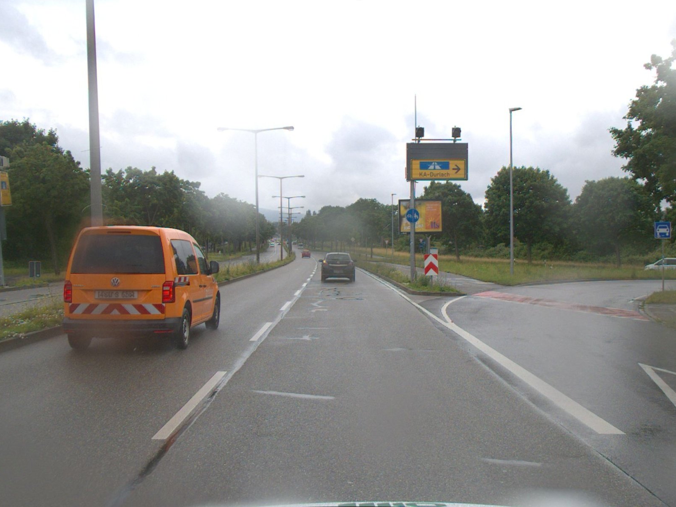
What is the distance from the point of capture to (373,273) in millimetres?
47117

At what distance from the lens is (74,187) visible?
47.7m

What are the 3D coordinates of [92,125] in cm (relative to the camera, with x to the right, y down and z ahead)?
(-580, -288, 1625)

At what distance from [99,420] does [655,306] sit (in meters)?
21.0

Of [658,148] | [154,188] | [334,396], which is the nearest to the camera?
[334,396]

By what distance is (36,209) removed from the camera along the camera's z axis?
47.9 metres

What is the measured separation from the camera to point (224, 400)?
6.96m

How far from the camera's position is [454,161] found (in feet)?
94.3

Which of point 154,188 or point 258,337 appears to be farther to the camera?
point 154,188

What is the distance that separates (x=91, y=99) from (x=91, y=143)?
1.00m

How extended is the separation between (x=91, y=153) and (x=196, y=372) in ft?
30.9

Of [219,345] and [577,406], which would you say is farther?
[219,345]

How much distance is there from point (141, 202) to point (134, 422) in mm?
66984

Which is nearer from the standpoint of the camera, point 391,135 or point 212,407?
point 212,407

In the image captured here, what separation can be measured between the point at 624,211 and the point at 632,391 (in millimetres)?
74076

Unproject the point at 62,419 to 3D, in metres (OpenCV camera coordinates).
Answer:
(-2.47, 1.42, 6.20)

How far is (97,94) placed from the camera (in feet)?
53.5

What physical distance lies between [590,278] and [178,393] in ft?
118

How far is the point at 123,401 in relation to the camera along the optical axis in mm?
6969

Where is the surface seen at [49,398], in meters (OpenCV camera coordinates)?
(-2.95, 1.41, 7.08)

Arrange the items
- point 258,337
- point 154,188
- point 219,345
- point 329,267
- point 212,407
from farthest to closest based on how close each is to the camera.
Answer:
point 154,188
point 329,267
point 258,337
point 219,345
point 212,407

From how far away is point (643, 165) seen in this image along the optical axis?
34032 mm

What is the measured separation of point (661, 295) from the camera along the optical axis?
25803mm
